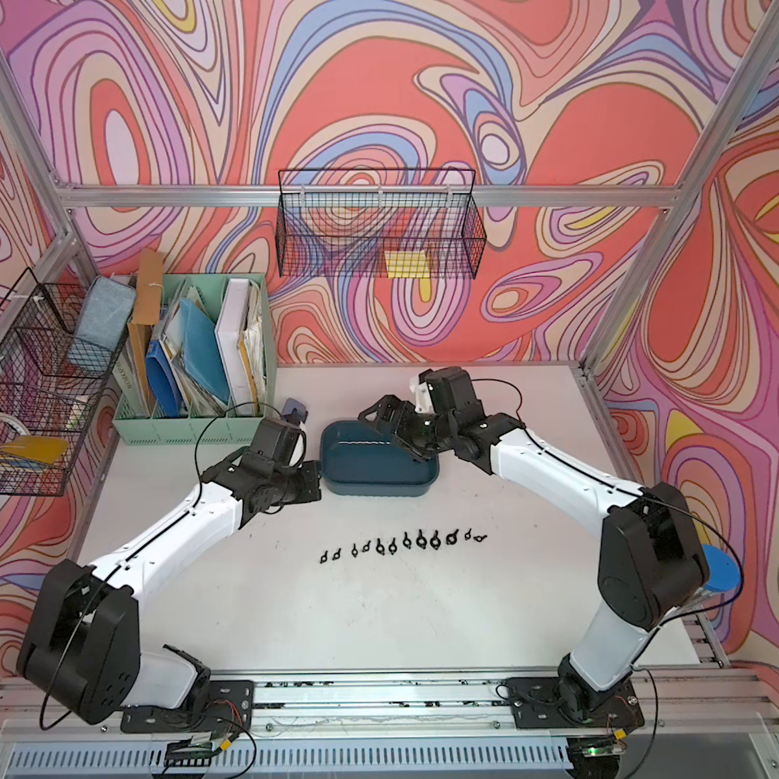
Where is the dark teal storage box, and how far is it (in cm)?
(354, 461), 104.3 cm
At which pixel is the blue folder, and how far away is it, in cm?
(204, 364), 97.6 cm
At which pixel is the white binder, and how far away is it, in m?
(240, 321), 0.943 m
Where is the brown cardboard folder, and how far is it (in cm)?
(147, 313), 85.7 cm
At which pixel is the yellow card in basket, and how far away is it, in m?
(47, 450), 0.689 m
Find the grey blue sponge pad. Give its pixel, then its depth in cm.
(108, 302), 82.0 cm
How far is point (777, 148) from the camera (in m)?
0.733
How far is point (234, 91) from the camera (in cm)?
80.2
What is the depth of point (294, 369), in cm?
125.0
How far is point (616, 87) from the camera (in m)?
0.794
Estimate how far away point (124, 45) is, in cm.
75.0
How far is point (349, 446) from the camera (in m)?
1.076
